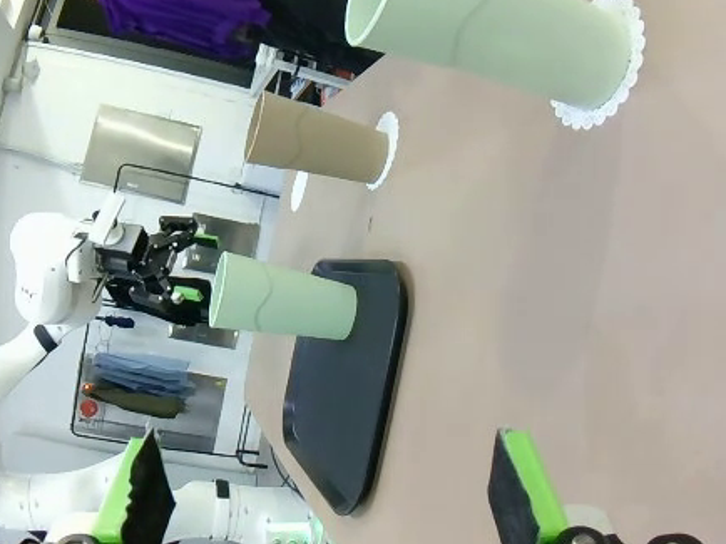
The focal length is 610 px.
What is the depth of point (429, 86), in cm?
60.7
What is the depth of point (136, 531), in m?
0.110
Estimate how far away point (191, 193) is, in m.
4.410
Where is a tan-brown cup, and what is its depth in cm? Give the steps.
Pixel: (291, 136)
Edge pixels: (311, 173), (324, 110)
Size in the image = sqrt((324 - 311)**2 + (173 - 110)**2) = 64 px
True size ~ 7.3 cm
Distance from the camera = focal length * true size / size in the image = 610 * 7.3 / 64 = 69.6 cm
